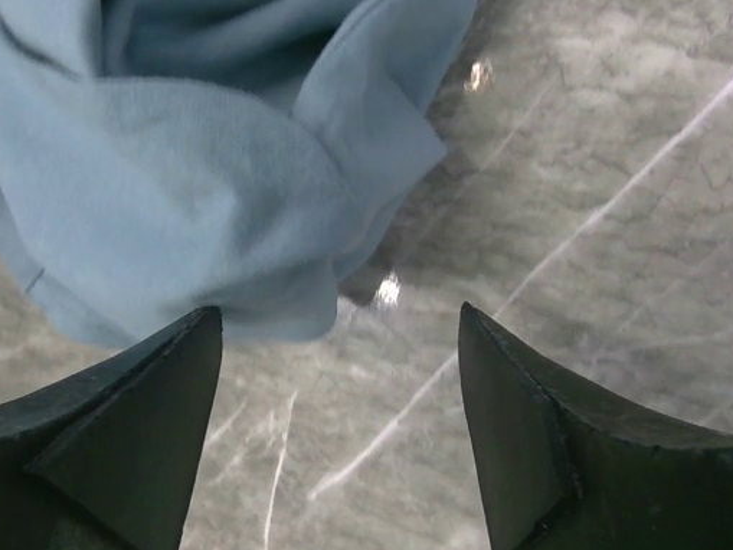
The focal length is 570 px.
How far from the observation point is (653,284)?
192mm

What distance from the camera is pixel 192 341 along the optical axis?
0.123m

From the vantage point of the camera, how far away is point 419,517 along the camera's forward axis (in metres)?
0.235

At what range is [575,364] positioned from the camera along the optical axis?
20.4 centimetres

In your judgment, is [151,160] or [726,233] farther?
[726,233]

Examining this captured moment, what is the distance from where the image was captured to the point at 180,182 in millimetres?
125

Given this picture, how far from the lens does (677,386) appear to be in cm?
19.5

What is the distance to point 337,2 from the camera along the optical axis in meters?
0.150

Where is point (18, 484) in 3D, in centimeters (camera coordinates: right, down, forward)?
(-3.8, 2.3, 6.2)

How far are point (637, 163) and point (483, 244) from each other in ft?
0.188

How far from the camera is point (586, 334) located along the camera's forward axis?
20.1 centimetres

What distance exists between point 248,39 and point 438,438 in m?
0.161

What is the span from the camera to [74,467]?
0.074 metres

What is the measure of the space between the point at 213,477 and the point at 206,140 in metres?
0.193

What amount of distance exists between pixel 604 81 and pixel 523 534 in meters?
0.151

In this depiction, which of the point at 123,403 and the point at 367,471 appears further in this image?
the point at 367,471

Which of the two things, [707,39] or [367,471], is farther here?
[367,471]

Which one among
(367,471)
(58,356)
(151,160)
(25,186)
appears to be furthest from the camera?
(58,356)

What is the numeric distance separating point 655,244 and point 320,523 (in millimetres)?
177

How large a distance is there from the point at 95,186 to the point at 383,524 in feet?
0.584

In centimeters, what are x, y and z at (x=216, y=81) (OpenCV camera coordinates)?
(-3.9, -5.0, 14.4)

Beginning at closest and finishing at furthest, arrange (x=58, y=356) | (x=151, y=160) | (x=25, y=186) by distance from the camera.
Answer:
1. (x=151, y=160)
2. (x=25, y=186)
3. (x=58, y=356)

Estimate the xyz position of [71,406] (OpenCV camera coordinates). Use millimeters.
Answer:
(-43, 19, 81)
